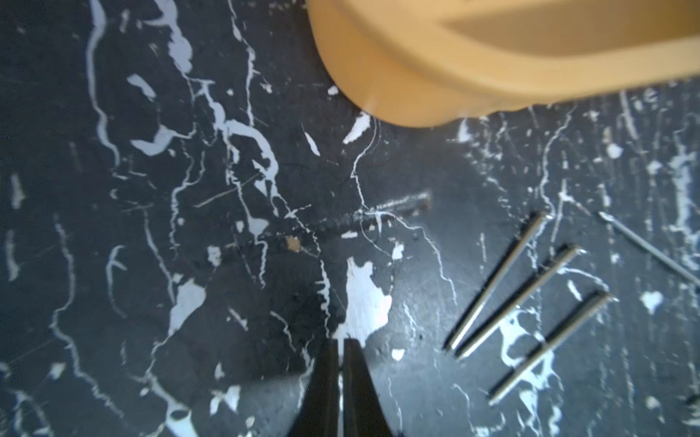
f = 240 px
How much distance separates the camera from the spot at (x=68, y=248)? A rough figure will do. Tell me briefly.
Estimated at 4 in.
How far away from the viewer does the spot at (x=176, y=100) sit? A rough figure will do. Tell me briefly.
It's 4 in away.
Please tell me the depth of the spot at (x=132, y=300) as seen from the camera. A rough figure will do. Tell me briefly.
Estimated at 4 in.
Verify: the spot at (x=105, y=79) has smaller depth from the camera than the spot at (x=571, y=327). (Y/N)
Y
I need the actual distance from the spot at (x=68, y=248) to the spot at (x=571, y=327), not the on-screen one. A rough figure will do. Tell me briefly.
Around 8 in.
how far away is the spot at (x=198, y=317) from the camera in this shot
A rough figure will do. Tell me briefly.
Close to 4 in.
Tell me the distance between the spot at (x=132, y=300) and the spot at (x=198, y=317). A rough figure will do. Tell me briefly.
Around 1 in, point to point.
